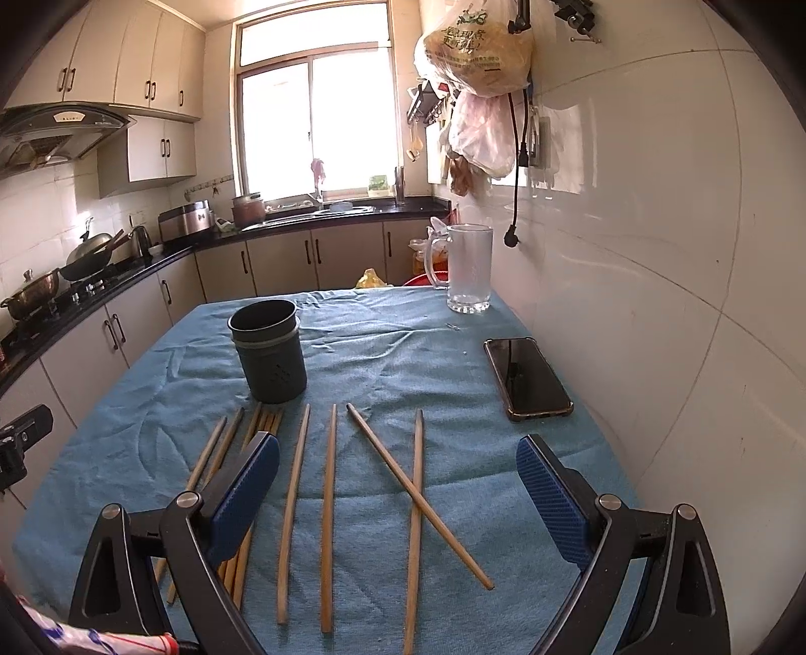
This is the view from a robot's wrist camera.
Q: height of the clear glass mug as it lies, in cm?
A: Around 14.4 cm.
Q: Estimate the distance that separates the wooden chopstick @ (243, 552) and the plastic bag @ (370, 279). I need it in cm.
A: Around 87.2 cm.
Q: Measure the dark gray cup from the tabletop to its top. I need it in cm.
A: Around 9.8 cm.
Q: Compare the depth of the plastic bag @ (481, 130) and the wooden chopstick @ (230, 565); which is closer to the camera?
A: The wooden chopstick.
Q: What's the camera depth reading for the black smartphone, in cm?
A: Around 33.8 cm.
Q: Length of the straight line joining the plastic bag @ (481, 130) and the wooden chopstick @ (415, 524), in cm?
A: Around 81.2 cm.
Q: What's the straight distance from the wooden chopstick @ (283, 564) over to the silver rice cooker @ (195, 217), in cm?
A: Around 184.0 cm.
